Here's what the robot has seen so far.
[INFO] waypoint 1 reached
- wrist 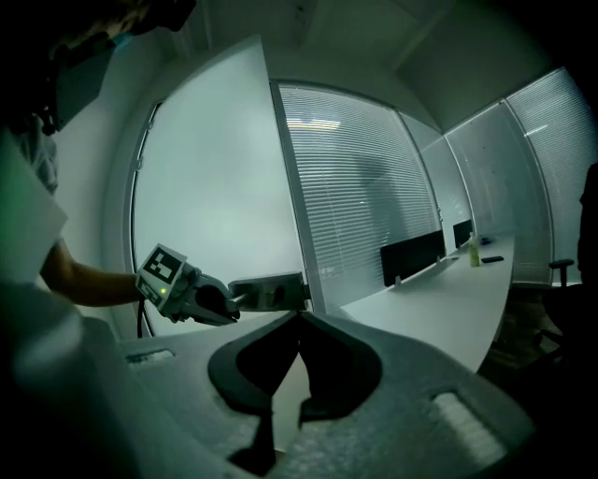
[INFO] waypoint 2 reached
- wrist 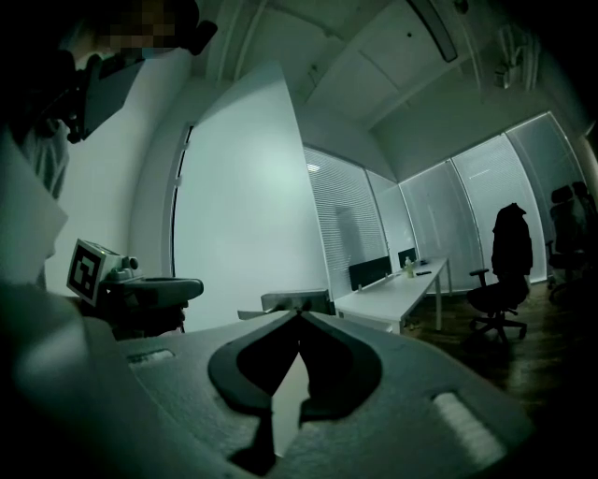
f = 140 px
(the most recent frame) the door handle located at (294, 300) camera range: 12 inches
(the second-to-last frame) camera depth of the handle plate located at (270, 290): 10 inches
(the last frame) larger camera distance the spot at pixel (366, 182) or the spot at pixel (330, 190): the spot at pixel (366, 182)
